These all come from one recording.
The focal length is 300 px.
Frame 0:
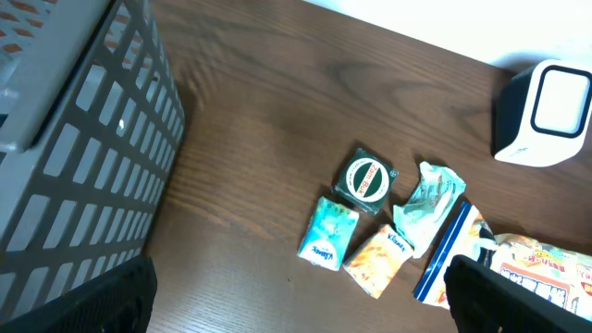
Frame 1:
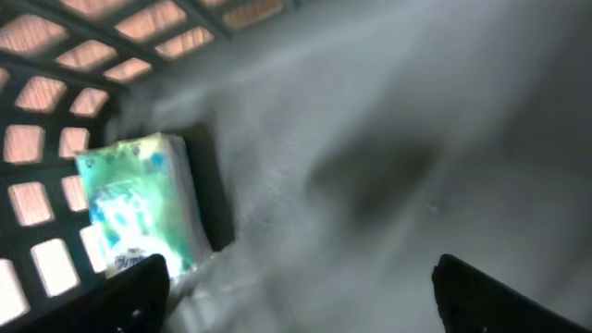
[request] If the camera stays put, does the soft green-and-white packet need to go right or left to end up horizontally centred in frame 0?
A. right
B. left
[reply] B. left
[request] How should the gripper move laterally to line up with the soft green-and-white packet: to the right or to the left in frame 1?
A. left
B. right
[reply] A. left
